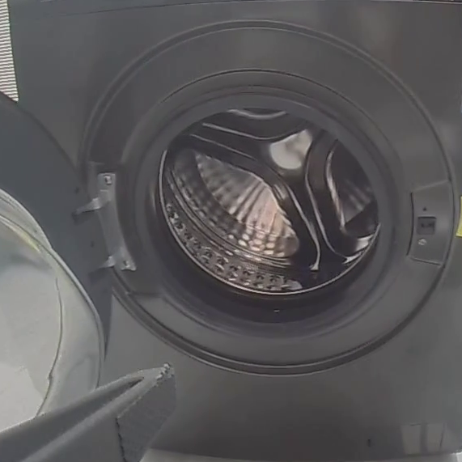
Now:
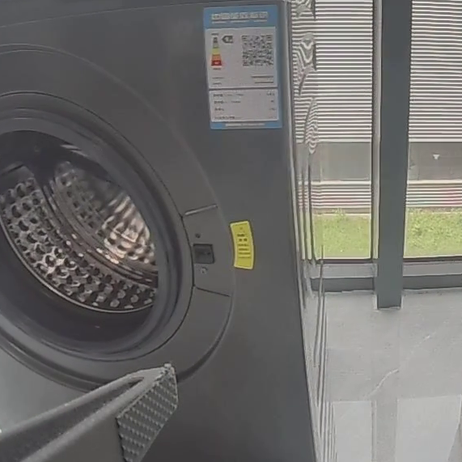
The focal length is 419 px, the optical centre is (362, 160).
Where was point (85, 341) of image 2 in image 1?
[263, 323]
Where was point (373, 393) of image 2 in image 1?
out of view
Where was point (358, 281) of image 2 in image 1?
hidden
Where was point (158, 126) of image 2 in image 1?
[410, 109]
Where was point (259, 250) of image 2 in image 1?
out of view
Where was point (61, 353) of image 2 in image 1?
[228, 338]
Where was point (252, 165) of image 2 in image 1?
out of view
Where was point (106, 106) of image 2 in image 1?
[358, 88]
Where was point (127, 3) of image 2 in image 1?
out of view
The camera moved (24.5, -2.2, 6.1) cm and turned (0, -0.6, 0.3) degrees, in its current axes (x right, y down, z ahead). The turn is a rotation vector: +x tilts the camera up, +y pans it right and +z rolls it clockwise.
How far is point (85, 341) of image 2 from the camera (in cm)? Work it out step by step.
Same point in image 1: (263, 323)
Lens distortion: too large to triangulate
Depth ~ 45.9 cm
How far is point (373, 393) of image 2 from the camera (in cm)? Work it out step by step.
Same point in image 1: out of view, so can't triangulate
Depth ~ 78.1 cm
